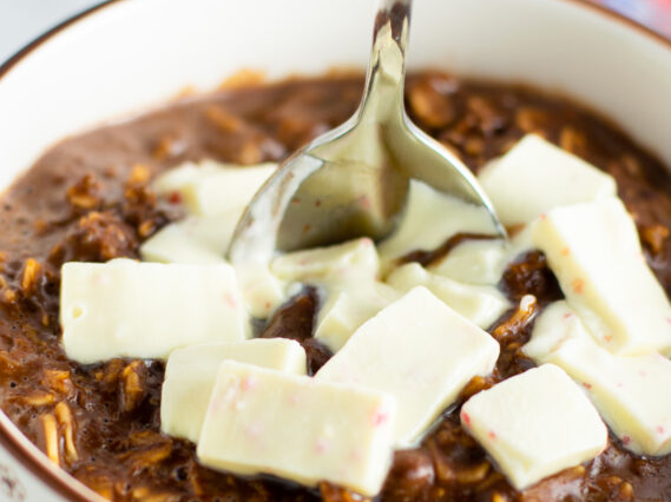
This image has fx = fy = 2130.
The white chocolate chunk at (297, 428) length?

0.024 m

